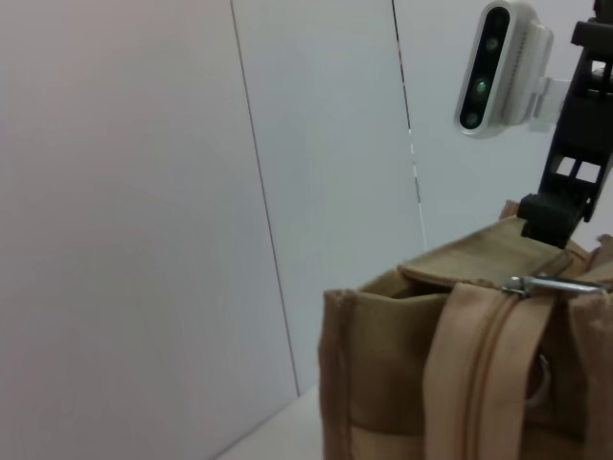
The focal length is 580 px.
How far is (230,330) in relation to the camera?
23.06 inches

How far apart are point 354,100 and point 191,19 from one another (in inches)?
12.32

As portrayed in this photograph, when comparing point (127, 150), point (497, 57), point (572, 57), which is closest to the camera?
point (497, 57)

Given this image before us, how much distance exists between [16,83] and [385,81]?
0.601 meters

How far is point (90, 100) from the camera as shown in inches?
18.52

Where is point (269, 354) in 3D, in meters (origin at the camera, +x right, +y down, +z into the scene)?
(-0.033, 0.132, 0.634)

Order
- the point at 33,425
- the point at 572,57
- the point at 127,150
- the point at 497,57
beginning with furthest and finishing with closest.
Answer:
the point at 572,57 → the point at 127,150 → the point at 33,425 → the point at 497,57

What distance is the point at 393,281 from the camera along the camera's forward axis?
0.773 ft

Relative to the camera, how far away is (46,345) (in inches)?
16.93

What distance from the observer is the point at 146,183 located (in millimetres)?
511

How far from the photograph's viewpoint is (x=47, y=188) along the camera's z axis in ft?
1.433

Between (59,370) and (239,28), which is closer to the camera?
(59,370)

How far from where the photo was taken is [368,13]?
0.871 metres

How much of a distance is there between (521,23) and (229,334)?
0.393 m

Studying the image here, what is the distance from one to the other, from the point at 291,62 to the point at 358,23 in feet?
0.641

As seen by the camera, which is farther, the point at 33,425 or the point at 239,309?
the point at 239,309

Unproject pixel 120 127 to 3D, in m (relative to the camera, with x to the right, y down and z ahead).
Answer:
(-0.151, -0.088, 0.493)

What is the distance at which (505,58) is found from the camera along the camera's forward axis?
314 mm

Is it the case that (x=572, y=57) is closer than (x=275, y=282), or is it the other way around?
(x=275, y=282)

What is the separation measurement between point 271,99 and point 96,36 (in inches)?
9.07

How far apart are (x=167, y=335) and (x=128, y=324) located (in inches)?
1.71

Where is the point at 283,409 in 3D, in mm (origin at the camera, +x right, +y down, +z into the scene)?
(-18, 196, 648)

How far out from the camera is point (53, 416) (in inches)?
16.98
